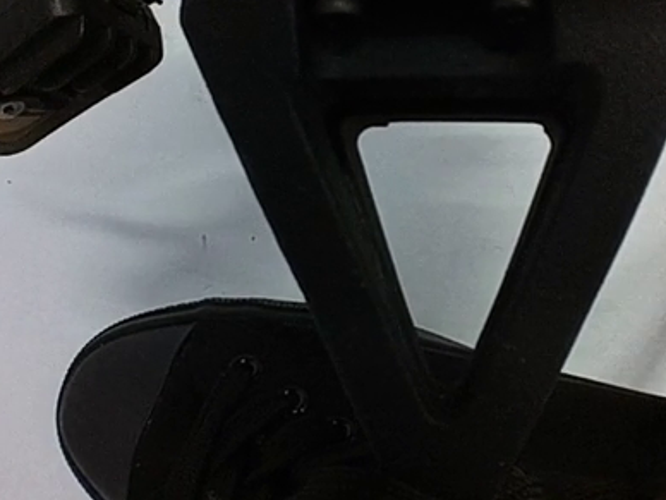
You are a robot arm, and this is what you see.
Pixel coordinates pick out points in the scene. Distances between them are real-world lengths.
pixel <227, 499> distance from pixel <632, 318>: 0.119 m.
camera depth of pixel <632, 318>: 0.151 m.
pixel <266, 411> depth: 0.141 m.
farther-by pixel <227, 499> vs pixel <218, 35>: 0.064 m.
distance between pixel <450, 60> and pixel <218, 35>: 0.028 m.
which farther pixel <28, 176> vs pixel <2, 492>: Pixel <28, 176>.
